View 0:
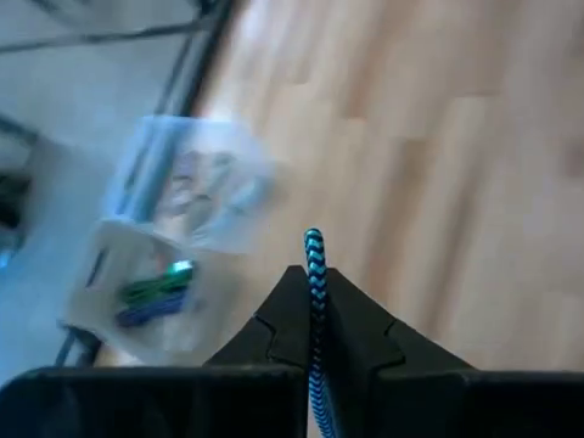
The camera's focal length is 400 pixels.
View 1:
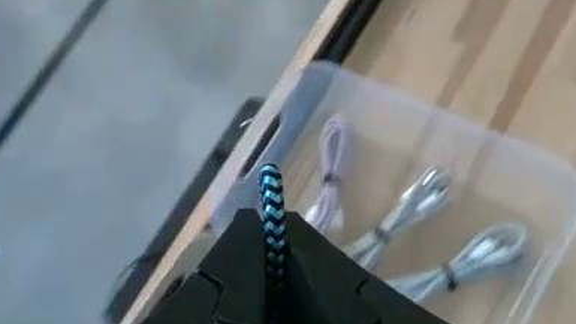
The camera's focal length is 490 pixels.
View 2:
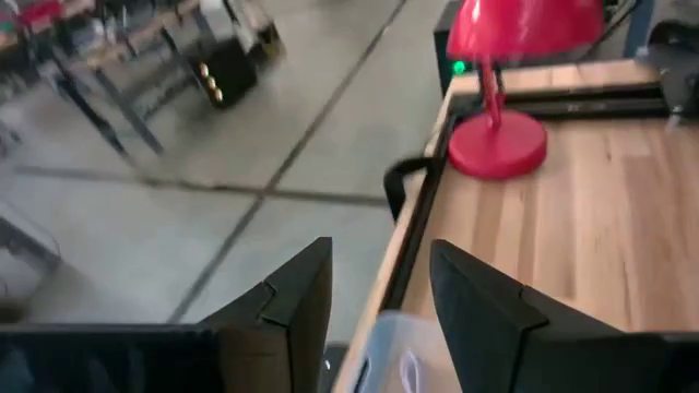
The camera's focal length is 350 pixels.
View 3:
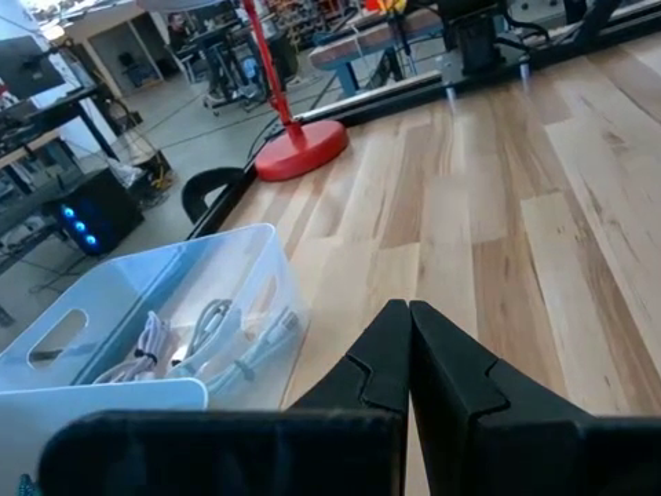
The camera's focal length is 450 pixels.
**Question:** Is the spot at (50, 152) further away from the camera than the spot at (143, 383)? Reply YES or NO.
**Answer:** YES

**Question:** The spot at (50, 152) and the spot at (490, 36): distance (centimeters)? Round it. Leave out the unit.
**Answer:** 394

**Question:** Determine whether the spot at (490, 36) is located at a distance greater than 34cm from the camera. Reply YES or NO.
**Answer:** YES

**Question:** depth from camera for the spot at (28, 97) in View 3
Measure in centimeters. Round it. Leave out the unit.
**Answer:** 360

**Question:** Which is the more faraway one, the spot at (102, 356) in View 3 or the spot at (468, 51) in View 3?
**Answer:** spot at (468, 51) in View 3

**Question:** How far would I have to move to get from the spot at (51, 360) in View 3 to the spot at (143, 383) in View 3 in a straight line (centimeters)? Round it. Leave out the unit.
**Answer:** 16

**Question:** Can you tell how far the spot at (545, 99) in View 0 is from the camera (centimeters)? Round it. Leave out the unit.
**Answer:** 37

